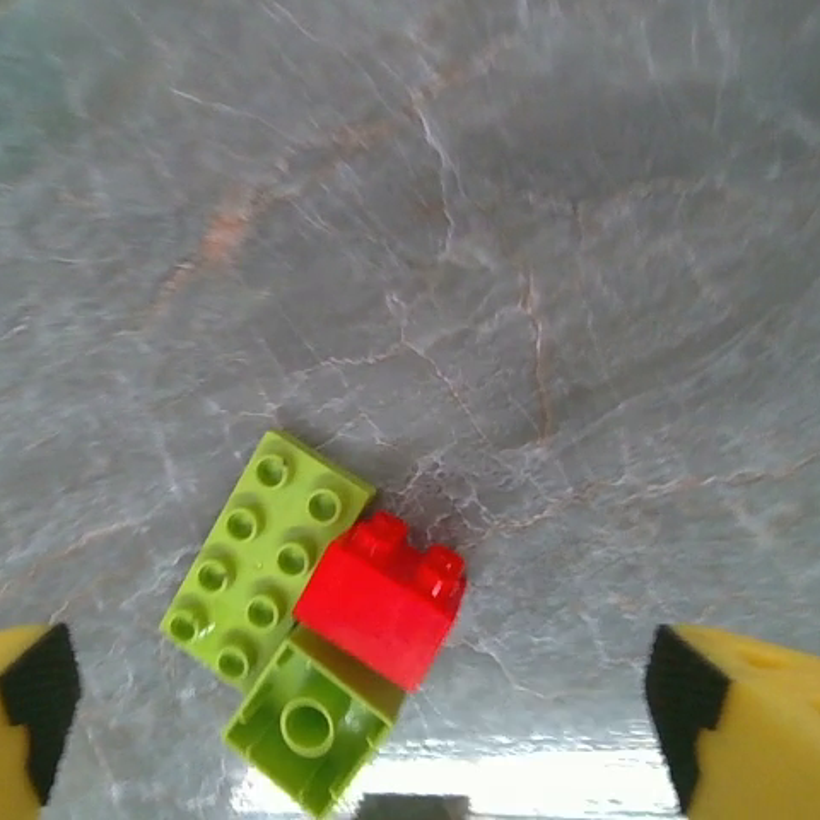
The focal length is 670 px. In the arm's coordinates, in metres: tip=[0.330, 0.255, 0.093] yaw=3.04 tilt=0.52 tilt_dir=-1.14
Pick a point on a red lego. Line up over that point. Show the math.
Red lego: at (381, 598)
Going straight down, the gripper lands at: (435, 558)
Offset right in the picture ≈ -0.010 m
Offset up in the picture ≈ -0.007 m
Picture right, in the arm's axes = (cos(yaw), sin(yaw)) = (cos(3.04), sin(3.04)) = (-0.995, 0.101)
Picture up, in the arm's axes = (-sin(yaw), cos(yaw)) = (-0.101, -0.995)
Move = offset right × picture right + offset up × picture up = -0.010 × (-0.995, 0.101) + (-0.007) × (-0.101, -0.995) = (0.011, 0.006) m
Goal = tip + move = (0.330, 0.255) + (0.011, 0.006) = (0.341, 0.261) m
Distance to move = √(0.011² + 0.006²) = 0.013 m
Lined up before moving (within 0.02 m)? 0.013 < 0.02, so yes
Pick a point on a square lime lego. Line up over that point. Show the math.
Square lime lego: at (310, 726)
Going straight down, the gripper lands at: (435, 558)
Offset right in the picture ≈ -0.031 m
Offset up in the picture ≈ -0.043 m
Picture right, in the arm's axes = (cos(yaw), sin(yaw)) = (cos(3.04), sin(3.04)) = (-0.995, 0.101)
Picture up, in the arm's axes = (-sin(yaw), cos(yaw)) = (-0.101, -0.995)
Move = offset right × picture right + offset up × picture up = -0.031 × (-0.995, 0.101) + (-0.043) × (-0.101, -0.995) = (0.035, 0.040) m
Goal = tip + move = (0.330, 0.255) + (0.035, 0.040) = (0.365, 0.295) m
Distance to move = √(0.035² + 0.040²) = 0.053 m
Lined up before moving (within 0.02 m)? 0.053 ≥ 0.02, so no
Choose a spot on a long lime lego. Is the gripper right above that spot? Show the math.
Long lime lego: at (263, 556)
Going straight down, the gripper lands at: (435, 558)
Offset right in the picture ≈ -0.047 m
Offset up in the picture ≈ -0.005 m
Picture right, in the arm's axes = (cos(yaw), sin(yaw)) = (cos(3.04), sin(3.04)) = (-0.995, 0.101)
Picture up, in the arm's axes = (-sin(yaw), cos(yaw)) = (-0.101, -0.995)
Move = offset right × picture right + offset up × picture up = -0.047 × (-0.995, 0.101) + (-0.005) × (-0.101, -0.995) = (0.047, 0.000) m
Goal = tip + move = (0.330, 0.255) + (0.047, 0.000) = (0.377, 0.255) m
Distance to move = √(0.047² + 0.000²) = 0.047 m
Lined up (within 0.02 m)? 0.047 ≥ 0.02, so no
